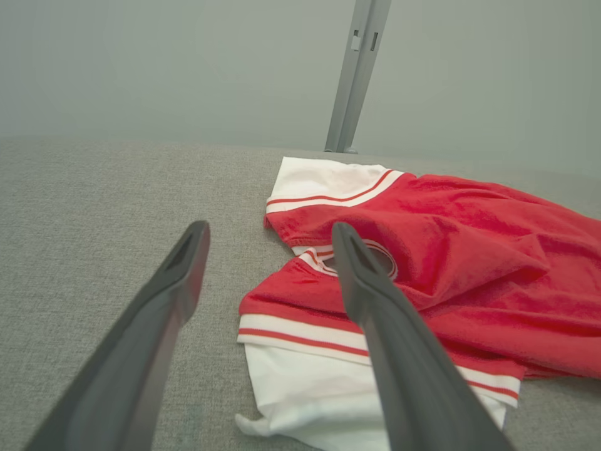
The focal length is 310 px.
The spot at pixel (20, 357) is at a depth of 14.9 cm.
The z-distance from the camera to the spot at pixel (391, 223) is 19.6 cm.
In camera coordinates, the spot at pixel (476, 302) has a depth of 21.8 cm.
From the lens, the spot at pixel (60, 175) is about 28.2 cm away.
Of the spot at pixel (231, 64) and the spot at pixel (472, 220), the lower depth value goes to the spot at pixel (472, 220).
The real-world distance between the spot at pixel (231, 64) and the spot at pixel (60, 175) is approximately 45.3 cm.
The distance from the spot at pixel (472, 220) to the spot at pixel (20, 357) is 35.2 cm.
